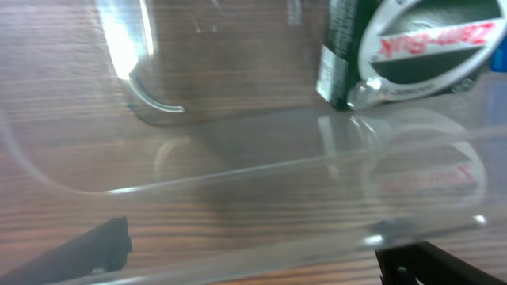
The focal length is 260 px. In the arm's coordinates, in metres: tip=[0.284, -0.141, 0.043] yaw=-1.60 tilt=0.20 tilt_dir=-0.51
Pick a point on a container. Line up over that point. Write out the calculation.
Container: pixel (252, 194)
Spot straight below the gripper: (243, 174)
Gap right in the image ≈ 0.005 m
Gap up in the image ≈ -0.013 m
Image right, in the arm's axes = (cos(yaw), sin(yaw)) = (cos(-1.60), sin(-1.60)) = (-0.029, -1.000)
Image up, in the arm's axes = (-sin(yaw), cos(yaw)) = (1.000, -0.029)
Move = gap right · image right + gap up · image up = 0.005 · (-0.029, -1.000) + (-0.013) · (1.000, -0.029) = (-0.013, -0.005) m
New position = tip + move = (0.284, -0.141) + (-0.013, -0.005) = (0.271, -0.146) m
Distance to move = √((-0.013)² + (-0.005)²) = 0.014 m
Lined up before moving (within 0.02 m)? 0.014 < 0.02, so yes
